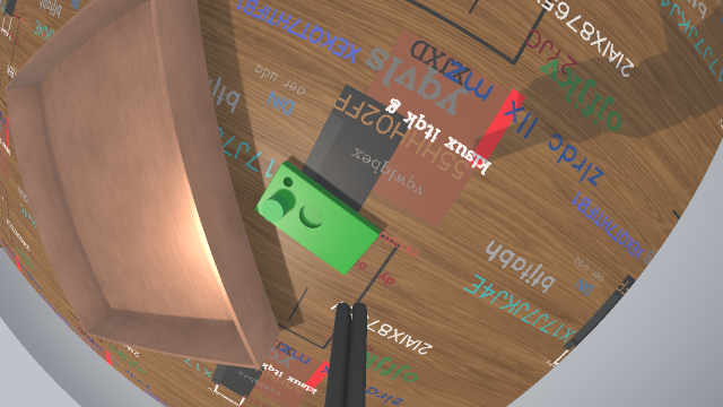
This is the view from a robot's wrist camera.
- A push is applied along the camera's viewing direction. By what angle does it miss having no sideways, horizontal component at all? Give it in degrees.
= 21
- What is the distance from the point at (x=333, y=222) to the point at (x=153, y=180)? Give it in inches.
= 7.4
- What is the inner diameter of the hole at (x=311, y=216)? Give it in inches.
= 0.8
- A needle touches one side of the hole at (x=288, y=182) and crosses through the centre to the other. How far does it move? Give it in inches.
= 0.3
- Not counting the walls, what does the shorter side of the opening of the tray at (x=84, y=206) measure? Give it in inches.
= 11.7
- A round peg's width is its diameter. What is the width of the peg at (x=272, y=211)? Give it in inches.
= 0.7
